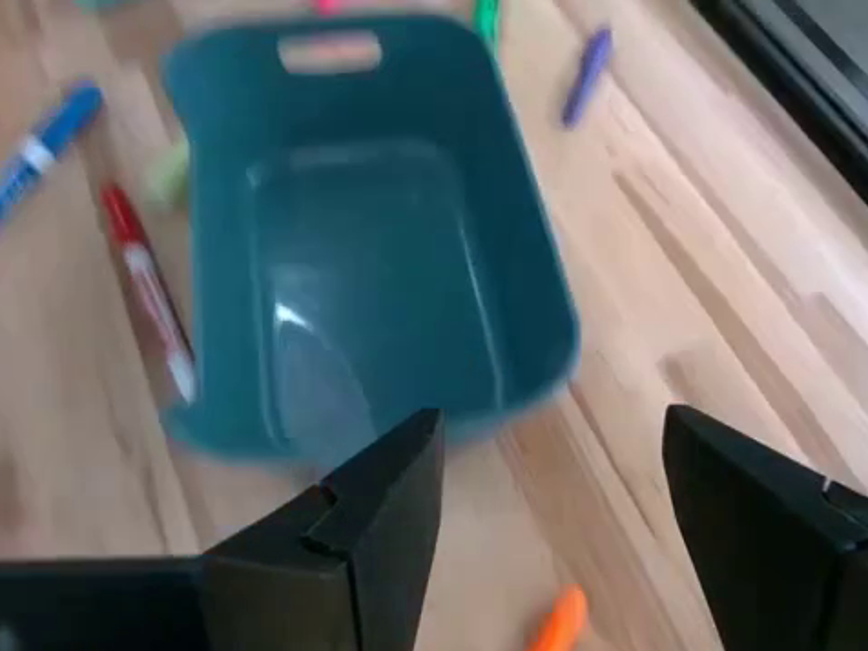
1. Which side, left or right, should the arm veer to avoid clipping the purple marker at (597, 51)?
left
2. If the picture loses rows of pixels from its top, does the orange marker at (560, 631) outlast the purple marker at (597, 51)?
yes
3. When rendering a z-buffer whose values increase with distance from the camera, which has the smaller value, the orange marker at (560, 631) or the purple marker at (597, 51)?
the orange marker
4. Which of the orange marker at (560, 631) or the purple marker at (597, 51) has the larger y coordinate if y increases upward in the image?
the purple marker
